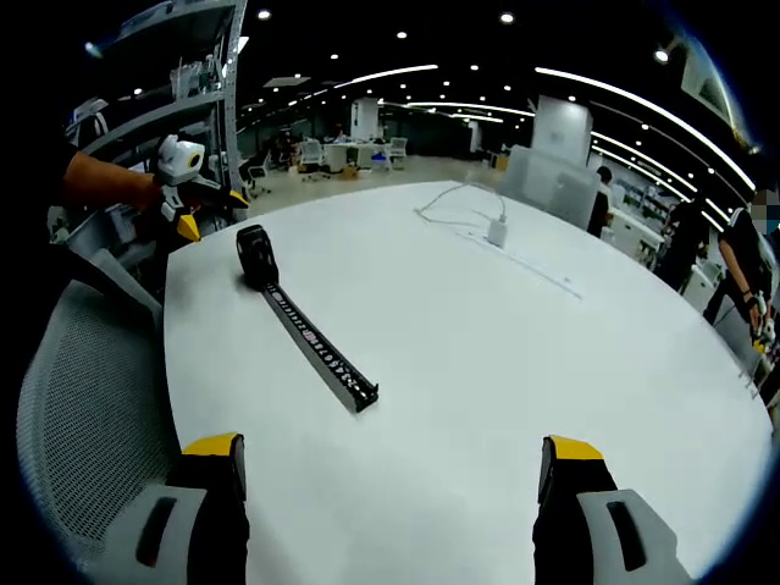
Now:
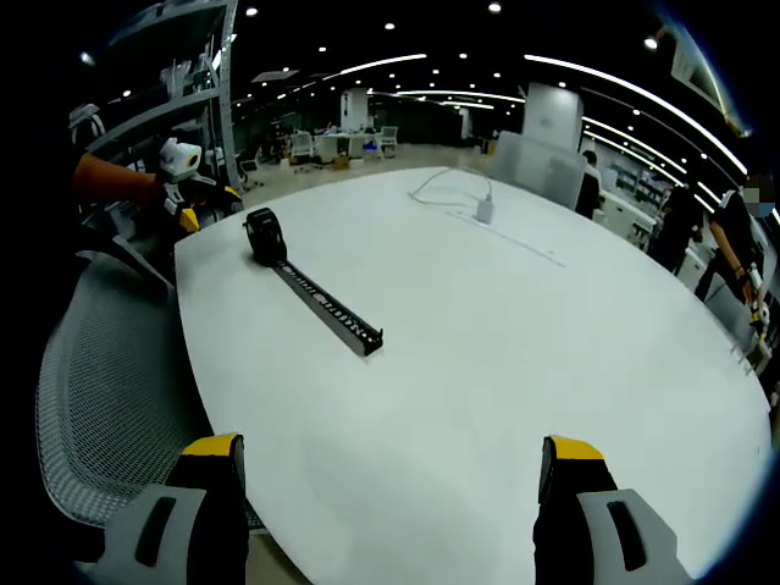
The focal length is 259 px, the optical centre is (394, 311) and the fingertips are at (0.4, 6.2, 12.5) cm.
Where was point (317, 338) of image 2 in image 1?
[306, 381]
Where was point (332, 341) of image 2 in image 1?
[322, 388]
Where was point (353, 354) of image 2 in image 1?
[344, 408]
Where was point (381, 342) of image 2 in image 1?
[376, 397]
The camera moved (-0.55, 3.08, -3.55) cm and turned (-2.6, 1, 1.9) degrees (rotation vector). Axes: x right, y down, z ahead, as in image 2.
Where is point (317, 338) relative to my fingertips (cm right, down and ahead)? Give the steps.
Same point in image 1: (306, 381)
Lens distortion: too large to triangulate
Depth by eye ≈ 26.7 cm
Right of the camera ≈ -8.1 cm
Down from the camera ≈ 2.9 cm
From the fingertips = (right, down, depth) − fingertips = (-8.1, 2.9, 26.7) − (0.4, 6.2, 12.5) = (-8.5, -3.3, 14.2) cm
Would closing now pinch that exact spot? no
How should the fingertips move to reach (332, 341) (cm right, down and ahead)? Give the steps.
Same point in image 1: (322, 388)
Lens distortion: too large to triangulate
Depth by eye ≈ 26.4 cm
Right of the camera = (x − centre x) × depth / focal length = (332 − 394) × 26.4 / 259 = -6.3 cm
Down from the camera = (y − centre y) × depth / focal length = (341 − 311) × 26.4 / 259 = 3.1 cm
From the fingertips = (right, down, depth) − fingertips = (-6.3, 3.1, 26.4) − (0.4, 6.2, 12.5) = (-6.7, -3.1, 13.9) cm
Would closing now pinch that exact spot? no
